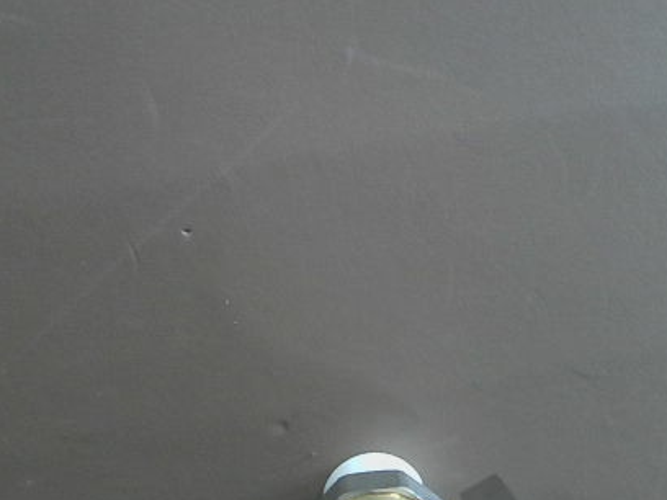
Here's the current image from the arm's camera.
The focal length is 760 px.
In this image, the depth of the surface at <146, 142> is roughly 21.3 cm.
The 3D distance between the surface at <666, 51> and the surface at <85, 175> comes to 16.5 cm.
The depth of the surface at <414, 357> is 22.3 cm.
The surface at <152, 182> lies at roughly 21.5 cm from the camera.
Looking through the camera, the surface at <666, 51> is about 21.0 cm away.
The camera sees the surface at <519, 448> at a depth of 22.7 cm.
